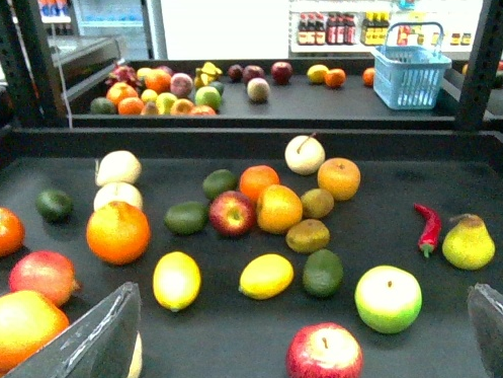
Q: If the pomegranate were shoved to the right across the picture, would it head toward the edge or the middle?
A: the middle
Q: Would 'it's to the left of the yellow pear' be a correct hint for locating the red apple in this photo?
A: yes
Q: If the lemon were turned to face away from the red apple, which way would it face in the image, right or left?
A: left
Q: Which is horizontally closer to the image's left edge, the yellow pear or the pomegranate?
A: the pomegranate
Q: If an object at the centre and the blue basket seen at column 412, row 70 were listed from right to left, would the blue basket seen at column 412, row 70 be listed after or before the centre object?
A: before
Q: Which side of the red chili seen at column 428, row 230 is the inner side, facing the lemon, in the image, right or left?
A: left
